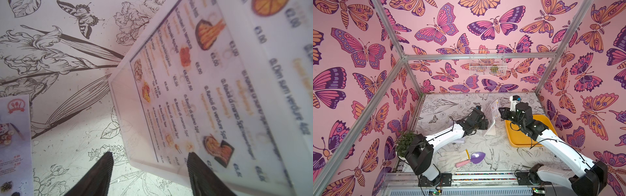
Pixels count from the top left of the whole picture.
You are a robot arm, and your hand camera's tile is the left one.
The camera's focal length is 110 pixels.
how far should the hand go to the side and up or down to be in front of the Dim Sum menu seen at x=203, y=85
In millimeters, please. Right 40 mm / up 57 mm
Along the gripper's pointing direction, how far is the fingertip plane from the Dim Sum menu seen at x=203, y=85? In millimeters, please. Approx. 17 mm
